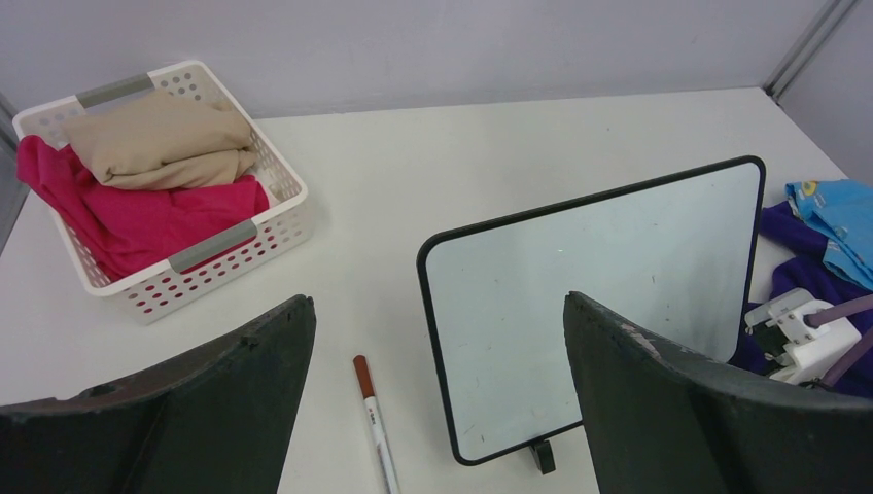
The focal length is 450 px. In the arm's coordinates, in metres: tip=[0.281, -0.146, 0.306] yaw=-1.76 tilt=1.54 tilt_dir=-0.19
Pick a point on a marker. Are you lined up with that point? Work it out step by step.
Marker: pixel (361, 369)
Spot straight below the gripper: (417, 476)
Gap right in the picture ≈ -0.056 m
Gap up in the picture ≈ 0.090 m
Picture right, in the arm's axes = (cos(yaw), sin(yaw)) = (cos(-1.76), sin(-1.76)) = (-0.188, -0.982)
Picture up, in the arm's axes = (-sin(yaw), cos(yaw)) = (0.982, -0.188)
Move = gap right * picture right + gap up * picture up = -0.056 * (-0.188, -0.982) + 0.090 * (0.982, -0.188) = (0.099, 0.038) m
Target = tip + move = (0.281, -0.146) + (0.099, 0.038) = (0.380, -0.108) m
Length of the move = sqrt(0.099^2 + 0.038^2) = 0.106 m
Lined up (within 0.02 m)? 0.106 >= 0.02, so no
